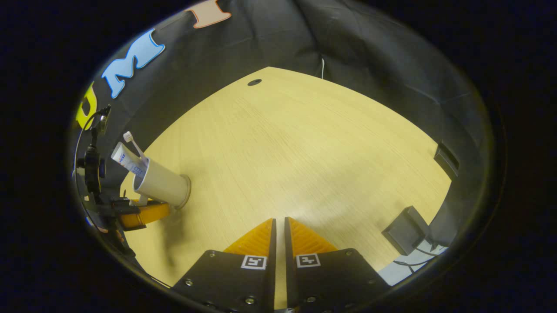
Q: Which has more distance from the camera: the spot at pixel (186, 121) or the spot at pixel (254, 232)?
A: The spot at pixel (186, 121)
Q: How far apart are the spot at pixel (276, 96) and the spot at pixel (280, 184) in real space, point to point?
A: 27.4 cm
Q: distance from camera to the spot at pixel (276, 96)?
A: 33.3 cm
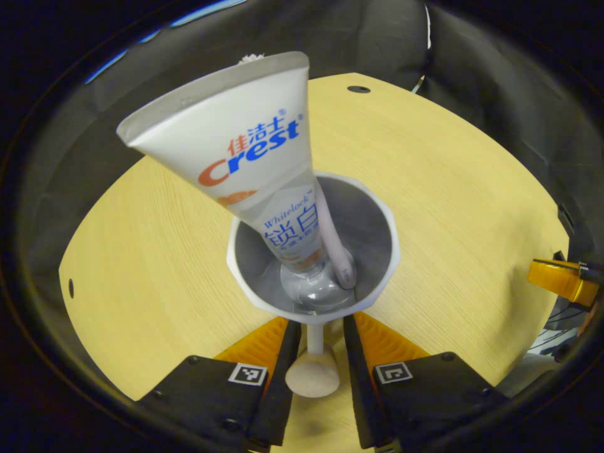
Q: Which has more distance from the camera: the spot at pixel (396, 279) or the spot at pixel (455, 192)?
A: The spot at pixel (455, 192)
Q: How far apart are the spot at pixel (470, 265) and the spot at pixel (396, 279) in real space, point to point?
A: 10.9 cm
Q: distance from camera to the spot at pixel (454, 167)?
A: 24.9 cm
